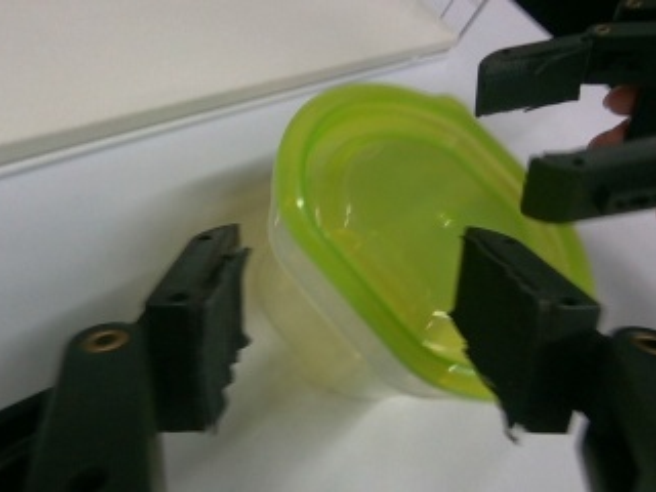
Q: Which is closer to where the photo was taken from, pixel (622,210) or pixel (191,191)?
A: Between pixel (191,191) and pixel (622,210), the nearer to the camera turns out to be pixel (622,210).
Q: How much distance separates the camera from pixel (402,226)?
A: The camera sees pixel (402,226) at a depth of 137mm.
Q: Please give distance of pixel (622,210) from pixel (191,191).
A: Pixel (622,210) and pixel (191,191) sit about 146mm from each other.
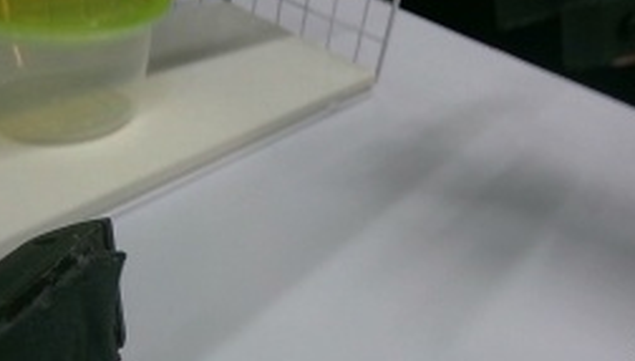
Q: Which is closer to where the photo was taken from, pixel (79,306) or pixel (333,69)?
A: Between pixel (333,69) and pixel (79,306), the nearer to the camera turns out to be pixel (79,306).
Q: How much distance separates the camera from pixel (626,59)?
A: The camera sees pixel (626,59) at a depth of 201mm.
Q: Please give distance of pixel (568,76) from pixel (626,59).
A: Pixel (568,76) and pixel (626,59) sit about 400mm from each other.
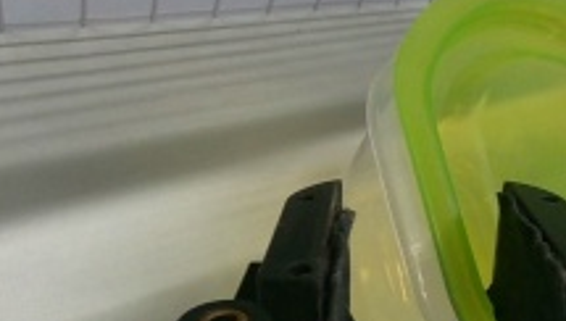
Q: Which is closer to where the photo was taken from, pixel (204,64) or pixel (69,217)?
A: Between pixel (69,217) and pixel (204,64), the nearer to the camera turns out to be pixel (69,217).
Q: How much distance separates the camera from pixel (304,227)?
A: The camera sees pixel (304,227) at a depth of 87mm.
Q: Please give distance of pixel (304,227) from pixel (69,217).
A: Pixel (304,227) and pixel (69,217) sit about 94mm from each other.
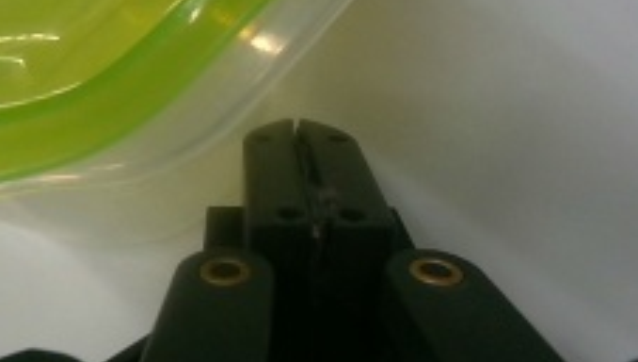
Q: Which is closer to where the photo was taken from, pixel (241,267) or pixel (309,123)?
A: Between pixel (309,123) and pixel (241,267), the nearer to the camera turns out to be pixel (241,267).
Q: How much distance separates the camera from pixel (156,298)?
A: The camera sees pixel (156,298) at a depth of 101mm.
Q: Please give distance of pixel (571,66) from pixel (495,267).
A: Pixel (571,66) and pixel (495,267) sit about 46mm from each other.
